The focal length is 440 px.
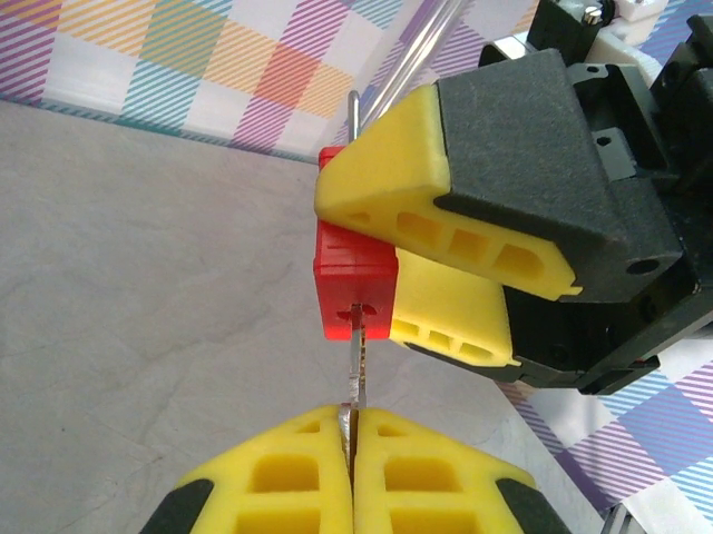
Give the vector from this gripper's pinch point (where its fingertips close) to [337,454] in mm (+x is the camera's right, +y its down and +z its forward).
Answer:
(-3, -5, -22)

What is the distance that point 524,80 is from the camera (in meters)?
0.10

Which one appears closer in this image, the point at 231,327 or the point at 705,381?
the point at 231,327

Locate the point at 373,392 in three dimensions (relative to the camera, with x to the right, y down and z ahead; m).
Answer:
(0.026, 0.134, 0.475)

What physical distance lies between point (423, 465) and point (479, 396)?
1.836 feet

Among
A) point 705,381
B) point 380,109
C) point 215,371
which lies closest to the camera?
point 215,371

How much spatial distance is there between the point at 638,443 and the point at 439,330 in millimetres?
619

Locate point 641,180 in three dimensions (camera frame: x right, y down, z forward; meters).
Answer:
(0.061, -0.018, 0.091)

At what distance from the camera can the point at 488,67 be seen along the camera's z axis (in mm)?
104

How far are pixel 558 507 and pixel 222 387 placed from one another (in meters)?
0.43

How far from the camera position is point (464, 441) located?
50.4cm

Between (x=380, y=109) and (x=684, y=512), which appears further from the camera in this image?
(x=380, y=109)

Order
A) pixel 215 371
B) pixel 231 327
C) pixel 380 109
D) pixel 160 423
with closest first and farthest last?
1. pixel 160 423
2. pixel 215 371
3. pixel 231 327
4. pixel 380 109

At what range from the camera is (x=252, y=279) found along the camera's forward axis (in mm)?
491

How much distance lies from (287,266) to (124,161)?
0.23 metres

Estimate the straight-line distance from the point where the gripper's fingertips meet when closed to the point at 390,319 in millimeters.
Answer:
39

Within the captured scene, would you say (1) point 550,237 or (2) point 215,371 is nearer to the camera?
(1) point 550,237

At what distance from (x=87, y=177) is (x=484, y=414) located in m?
0.54

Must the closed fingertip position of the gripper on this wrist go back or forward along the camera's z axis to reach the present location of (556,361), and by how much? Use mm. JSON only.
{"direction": "forward", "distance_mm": 38}

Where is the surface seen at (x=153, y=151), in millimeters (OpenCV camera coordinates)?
(-252, -149, 556)

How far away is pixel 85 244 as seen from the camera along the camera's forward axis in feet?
1.29

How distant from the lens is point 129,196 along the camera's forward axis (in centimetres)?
47.2

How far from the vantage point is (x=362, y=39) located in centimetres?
70.9

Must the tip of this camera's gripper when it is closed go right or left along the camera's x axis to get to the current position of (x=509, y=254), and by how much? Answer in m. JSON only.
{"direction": "right", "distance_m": 0.035}

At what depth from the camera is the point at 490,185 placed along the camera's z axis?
86mm

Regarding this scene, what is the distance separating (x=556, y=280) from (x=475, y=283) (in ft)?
0.16

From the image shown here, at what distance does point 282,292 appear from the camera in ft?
1.66
